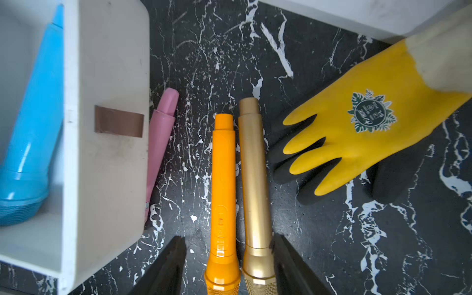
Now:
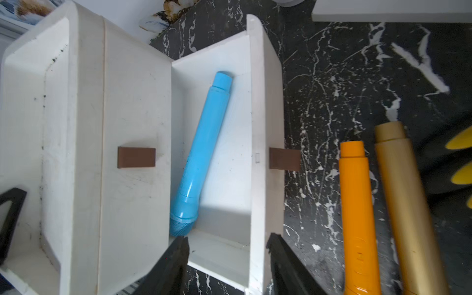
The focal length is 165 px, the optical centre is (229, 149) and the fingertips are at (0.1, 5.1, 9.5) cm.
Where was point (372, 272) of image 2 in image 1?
[229, 234]
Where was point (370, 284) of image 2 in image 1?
[226, 245]
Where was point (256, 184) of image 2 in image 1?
[69, 150]
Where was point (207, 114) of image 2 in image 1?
[41, 61]
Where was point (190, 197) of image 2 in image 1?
[26, 172]
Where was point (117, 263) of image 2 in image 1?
out of view
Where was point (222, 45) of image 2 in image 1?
out of view
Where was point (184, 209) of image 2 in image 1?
[15, 189]
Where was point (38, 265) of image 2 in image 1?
out of view
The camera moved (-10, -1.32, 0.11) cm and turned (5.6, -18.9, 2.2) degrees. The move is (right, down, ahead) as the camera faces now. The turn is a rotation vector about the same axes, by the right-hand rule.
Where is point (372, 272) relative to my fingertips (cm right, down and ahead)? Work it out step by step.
Same point in image 1: (229, 234)
Lens distortion: small
Without the rotation = (229, 234) rotated by (-5.6, 18.9, -2.2) degrees = (291, 261)
Disparity in x = 291 − 372 = -81 px
Pixels from centre = 291 − 229 = 62 px
Depth = (focal length × move right − pixels from centre × move ahead) / disparity = (165 × (-10) − 62 × 0.11) / (-81) = (-1650 − 6.82) / (-81) = -1656.82 / (-81) = 20.5 cm
Right of the camera ≈ 17.9 cm
Down from the camera ≈ 14.2 cm
Offset = (right, down, depth) − fingertips = (17.9, 14.2, 20.5) − (0.1, 5.1, 9.5) = (17.8, 9.1, 11.0) cm
Would closing now pinch that exact spot? no
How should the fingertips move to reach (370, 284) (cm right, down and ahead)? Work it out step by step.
Same point in image 1: (226, 245)
Lens distortion: small
Without the rotation = (226, 245) rotated by (-5.6, 18.9, -2.2) degrees = (289, 273)
Disparity in x = 289 − 370 = -81 px
Pixels from centre = 289 − 229 = 60 px
Depth = (focal length × move right − pixels from centre × move ahead) / disparity = (165 × (-10) − 60 × 0.11) / (-81) = (-1650 − 6.6) / (-81) = -1656.6 / (-81) = 20.5 cm
Right of the camera ≈ 17.6 cm
Down from the camera ≈ 15.7 cm
Offset = (right, down, depth) − fingertips = (17.6, 15.7, 20.5) − (0.1, 5.1, 9.5) = (17.5, 10.6, 11.0) cm
Would closing now pinch that exact spot? no
